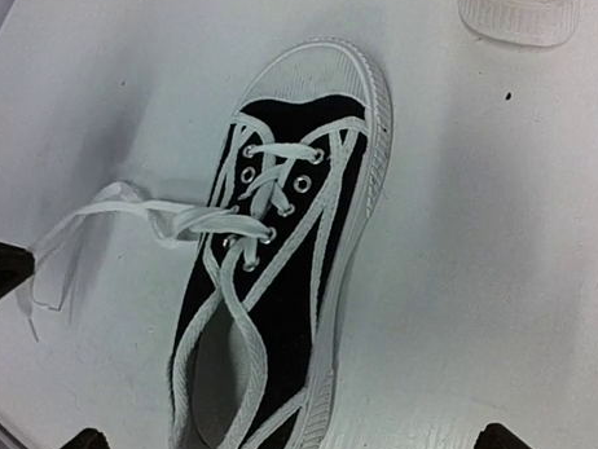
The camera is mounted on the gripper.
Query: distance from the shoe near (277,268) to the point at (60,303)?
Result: Approximately 23.3 centimetres
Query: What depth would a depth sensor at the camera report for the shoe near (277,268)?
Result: Approximately 18.3 centimetres
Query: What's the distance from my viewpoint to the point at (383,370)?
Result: Approximately 22.2 centimetres
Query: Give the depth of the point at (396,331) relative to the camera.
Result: Approximately 22.4 centimetres
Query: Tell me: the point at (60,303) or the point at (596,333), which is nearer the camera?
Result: The point at (596,333)
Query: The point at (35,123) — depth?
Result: Approximately 39.0 centimetres
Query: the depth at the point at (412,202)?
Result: Approximately 23.7 centimetres
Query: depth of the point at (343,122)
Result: Approximately 21.2 centimetres
